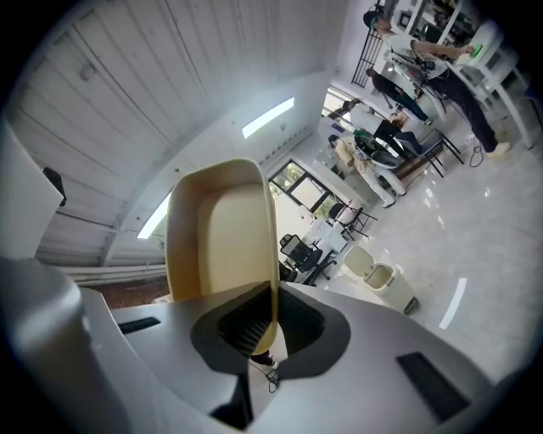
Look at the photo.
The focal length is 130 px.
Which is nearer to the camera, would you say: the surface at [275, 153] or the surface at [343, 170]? The closer one is the surface at [343, 170].
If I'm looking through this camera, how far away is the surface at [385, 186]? Maybe 7.0 ft.
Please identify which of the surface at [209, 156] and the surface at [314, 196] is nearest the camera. Pretty sure it's the surface at [209, 156].
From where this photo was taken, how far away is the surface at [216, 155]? About 6.1 ft from the camera.
